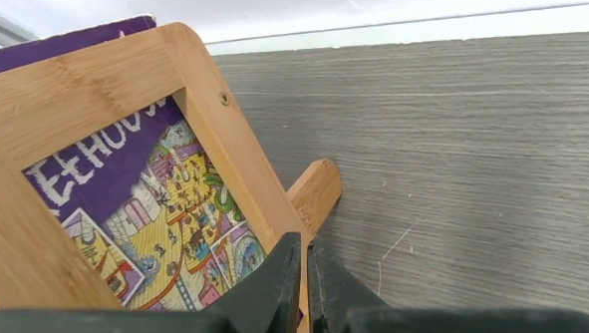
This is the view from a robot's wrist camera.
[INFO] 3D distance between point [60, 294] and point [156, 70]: 11.2 cm
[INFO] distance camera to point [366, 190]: 30.0 cm
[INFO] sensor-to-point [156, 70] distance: 20.7 cm
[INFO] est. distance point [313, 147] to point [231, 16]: 15.9 cm
